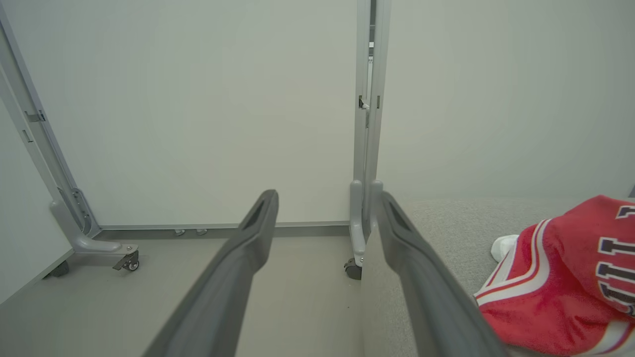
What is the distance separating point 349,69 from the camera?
0.652 metres

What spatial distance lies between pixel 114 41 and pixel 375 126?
74.9cm

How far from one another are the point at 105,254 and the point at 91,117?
429 millimetres

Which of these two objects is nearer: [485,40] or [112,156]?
[485,40]

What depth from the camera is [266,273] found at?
29.13 inches

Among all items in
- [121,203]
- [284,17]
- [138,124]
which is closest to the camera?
[284,17]

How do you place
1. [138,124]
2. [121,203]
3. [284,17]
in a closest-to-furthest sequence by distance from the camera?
[284,17] → [138,124] → [121,203]

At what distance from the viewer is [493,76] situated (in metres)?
0.640

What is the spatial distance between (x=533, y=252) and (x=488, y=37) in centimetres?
61.3

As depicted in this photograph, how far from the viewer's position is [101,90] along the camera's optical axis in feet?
2.213

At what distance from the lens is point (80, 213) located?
0.811 meters

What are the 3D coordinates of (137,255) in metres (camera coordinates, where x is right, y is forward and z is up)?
(-0.580, 0.772, -0.247)

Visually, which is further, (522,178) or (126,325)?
(522,178)

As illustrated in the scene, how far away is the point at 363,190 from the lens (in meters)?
0.797

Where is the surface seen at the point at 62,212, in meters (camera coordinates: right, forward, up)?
(-0.766, 0.699, -0.100)

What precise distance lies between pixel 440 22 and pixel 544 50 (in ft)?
0.971

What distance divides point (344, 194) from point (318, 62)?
1.333ft

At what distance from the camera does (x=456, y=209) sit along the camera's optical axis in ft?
1.302

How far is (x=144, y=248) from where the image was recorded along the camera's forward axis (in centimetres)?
86.6

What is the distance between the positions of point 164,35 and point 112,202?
1.958 feet

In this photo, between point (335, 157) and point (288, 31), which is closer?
point (288, 31)

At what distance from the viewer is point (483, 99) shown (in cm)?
66.6

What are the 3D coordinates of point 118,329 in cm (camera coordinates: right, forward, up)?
(-50.5, 59.4, -38.4)
